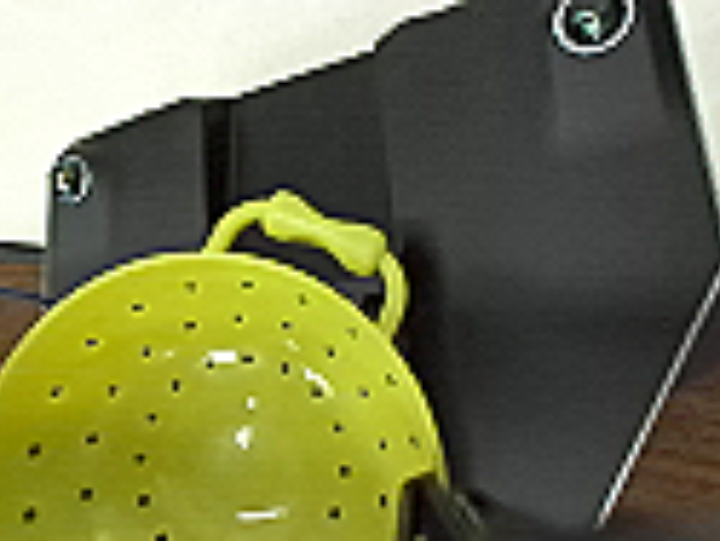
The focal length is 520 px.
| the spot at (573, 296) depth value | 36.7 cm |
| distance between the spot at (561, 296) and the spot at (717, 313) | 9.6 cm |
| which nearer the spot at (296, 164) or the spot at (590, 515) | the spot at (590, 515) |
| line length the spot at (296, 164) to the spot at (66, 158) | 27.8 cm |
| camera-to-spot at (561, 296) distance | 37.0 cm |
